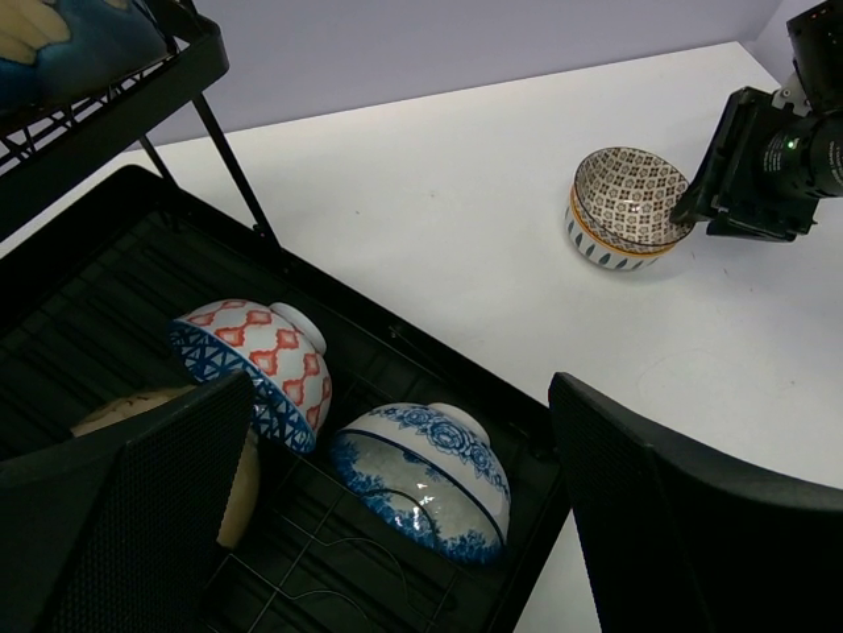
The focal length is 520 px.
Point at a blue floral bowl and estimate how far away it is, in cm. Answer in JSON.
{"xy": [445, 511], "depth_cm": 33.6}
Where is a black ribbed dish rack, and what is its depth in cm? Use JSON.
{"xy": [318, 563], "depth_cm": 34.7}
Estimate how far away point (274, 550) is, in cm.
34.9
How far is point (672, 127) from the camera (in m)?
0.625
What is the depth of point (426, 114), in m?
0.595
